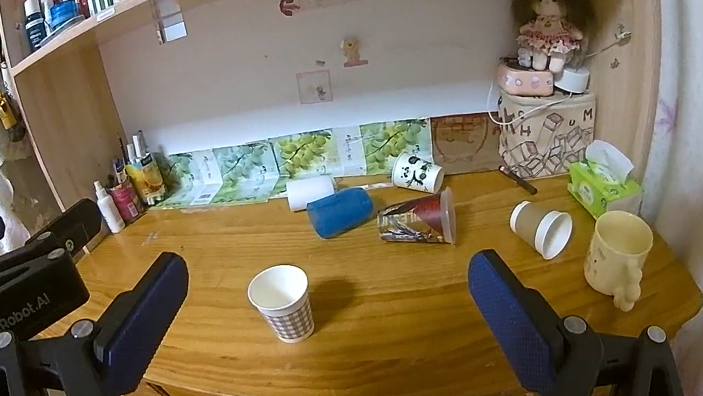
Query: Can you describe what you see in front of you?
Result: I see a wooden desk with several cups on it, some upright and some on their sides, along with a tissue box, a doll and other items near the wall, and my gripper at the edges of the view.
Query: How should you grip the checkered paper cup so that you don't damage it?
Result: Gently, by its sides, without squeezing hard.
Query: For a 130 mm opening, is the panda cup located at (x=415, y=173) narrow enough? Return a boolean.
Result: true
